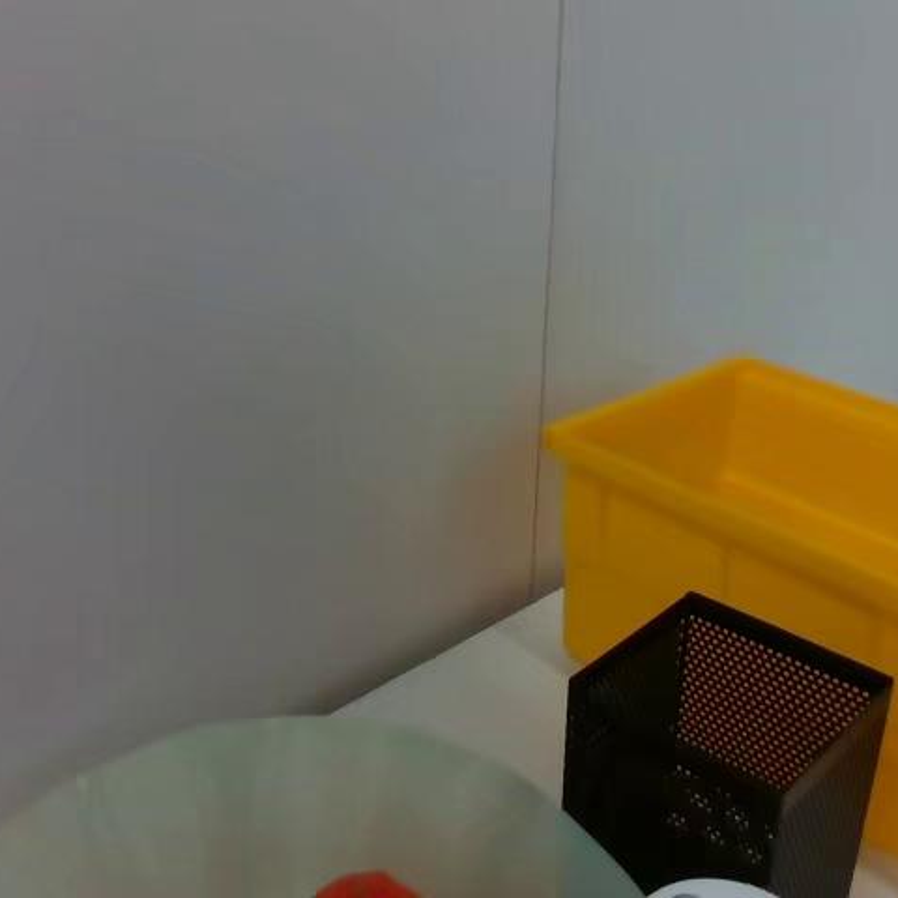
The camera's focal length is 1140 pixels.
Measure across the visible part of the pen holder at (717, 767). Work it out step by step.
Actual span ≈ 9.9 cm
Opposite edges: (566, 724), (872, 785)
Span in pixels = √((872 − 566)² + (785 − 724)²) = 312 px
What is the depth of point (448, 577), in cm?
54.8
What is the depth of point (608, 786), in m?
0.35
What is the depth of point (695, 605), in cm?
39.2
